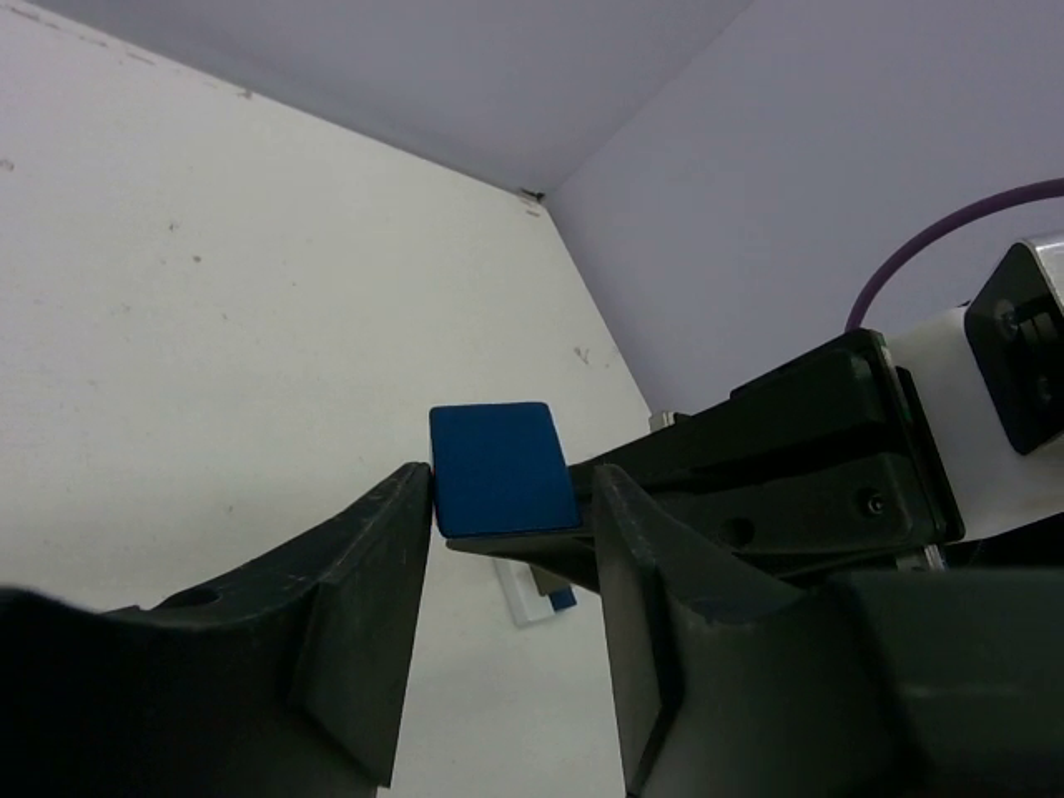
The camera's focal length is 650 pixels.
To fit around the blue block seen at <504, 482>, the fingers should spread 1.2 inches.
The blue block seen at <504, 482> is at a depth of 5.8 inches.
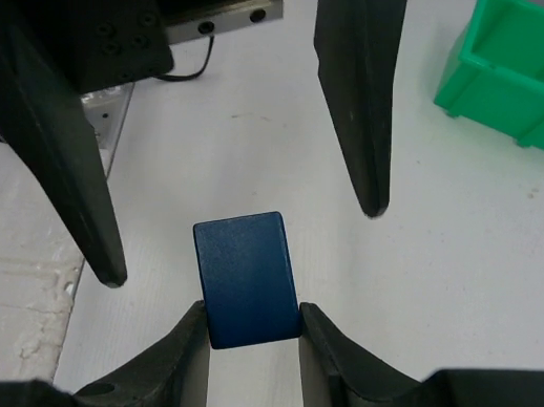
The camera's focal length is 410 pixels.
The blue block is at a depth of 5.4 inches.
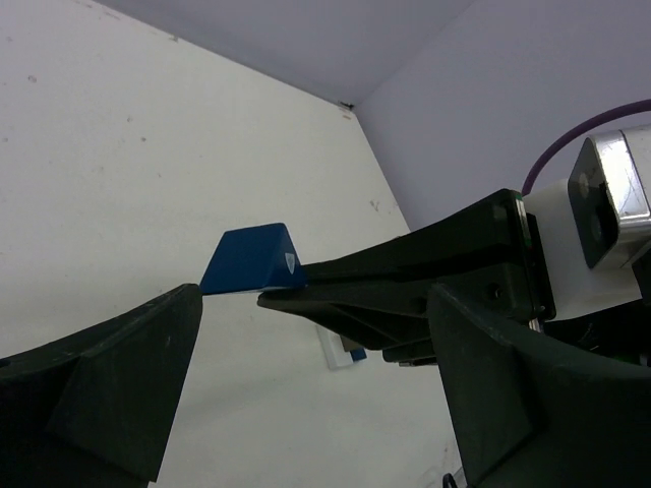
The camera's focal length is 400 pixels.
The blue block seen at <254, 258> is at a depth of 6.7 inches.
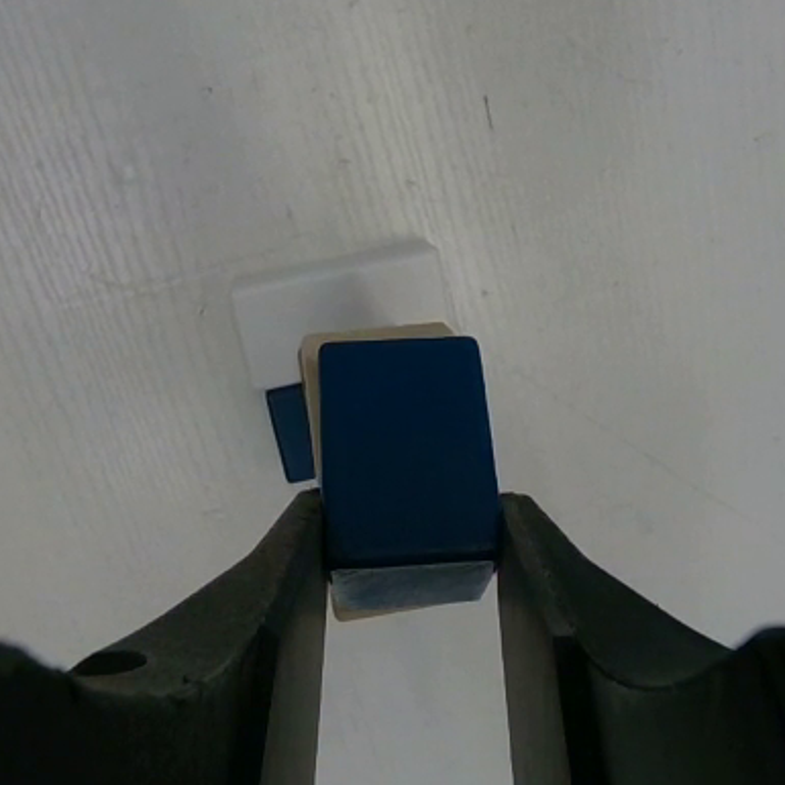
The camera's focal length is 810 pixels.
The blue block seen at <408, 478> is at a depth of 5.3 inches.
